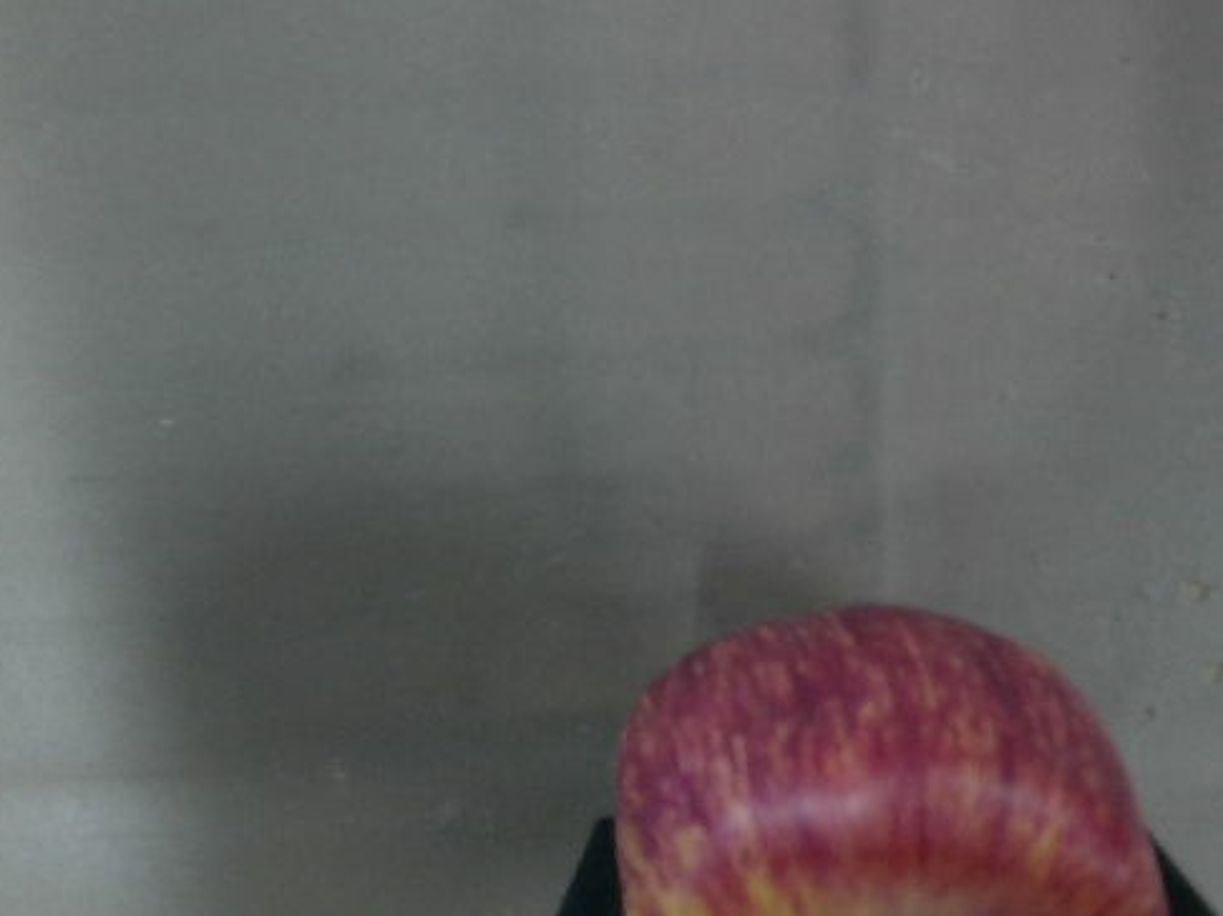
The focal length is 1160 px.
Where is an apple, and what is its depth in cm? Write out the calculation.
Location: (889, 879)
Endpoints: (617, 855), (1153, 855)
Apparent span = 1153 - 617 = 536 px
Physical span ~ 5.5 cm
Depth = focal length * physical span / apparent span = 1160 * 5.5 / 536 = 11.9 cm
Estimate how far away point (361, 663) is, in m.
0.168
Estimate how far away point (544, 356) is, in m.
0.159
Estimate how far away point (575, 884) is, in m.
0.131
